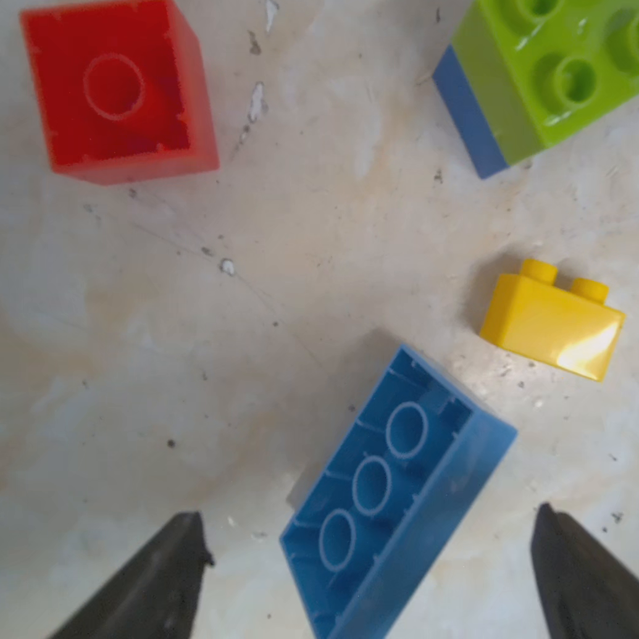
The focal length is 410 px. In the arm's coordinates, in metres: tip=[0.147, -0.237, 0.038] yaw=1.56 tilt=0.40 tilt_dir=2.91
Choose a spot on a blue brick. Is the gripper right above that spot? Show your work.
Blue brick: at (397, 487)
Where the gripper would land: (357, 510)
Offset right in the picture ≈ 0.010 m
Offset up in the picture ≈ 0.006 m
Picture right, in the arm's axes = (cos(yaw), sin(yaw)) = (cos(1.56), sin(1.56)) = (0.011, 1.000)
Picture up, in the arm's axes = (-sin(yaw), cos(yaw)) = (-1.000, 0.011)
Move = offset right × picture right + offset up × picture up = 0.010 × (0.011, 1.000) + 0.006 × (-1.000, 0.011) = (-0.006, 0.010) m
New position = tip + move = (0.147, -0.237) + (-0.006, 0.010) = (0.141, -0.227) m
Distance to move = √((-0.006)² + 0.010²) = 0.012 m
Lined up (within 0.02 m)? 0.012 < 0.02, so yes
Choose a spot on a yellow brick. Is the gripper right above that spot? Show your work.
Yellow brick: at (553, 322)
Where the gripper would land: (357, 510)
Offset right in the picture ≈ 0.052 m
Offset up in the picture ≈ 0.042 m
Picture right, in the arm's axes = (cos(yaw), sin(yaw)) = (cos(1.56), sin(1.56)) = (0.011, 1.000)
Picture up, in the arm's axes = (-sin(yaw), cos(yaw)) = (-1.000, 0.011)
Move = offset right × picture right + offset up × picture up = 0.052 × (0.011, 1.000) + 0.042 × (-1.000, 0.011) = (-0.041, 0.052) m
New position = tip + move = (0.147, -0.237) + (-0.041, 0.052) = (0.106, -0.185) m
Distance to move = √((-0.041)² + 0.052²) = 0.066 m
Lined up (within 0.02 m)? 0.066 ≥ 0.02, so no
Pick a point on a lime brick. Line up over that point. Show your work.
Lime brick: at (573, 33)
Where the gripper would land: (357, 510)
Offset right in the picture ≈ 0.039 m
Offset up in the picture ≈ 0.096 m
Picture right, in the arm's axes = (cos(yaw), sin(yaw)) = (cos(1.56), sin(1.56)) = (0.011, 1.000)
Picture up, in the arm's axes = (-sin(yaw), cos(yaw)) = (-1.000, 0.011)
Move = offset right × picture right + offset up × picture up = 0.039 × (0.011, 1.000) + 0.096 × (-1.000, 0.011) = (-0.096, 0.040) m
New position = tip + move = (0.147, -0.237) + (-0.096, 0.040) = (0.051, -0.197) m
Distance to move = √((-0.096)² + 0.040²) = 0.104 m
Lined up before moving (within 0.02 m)? 0.104 ≥ 0.02, so no
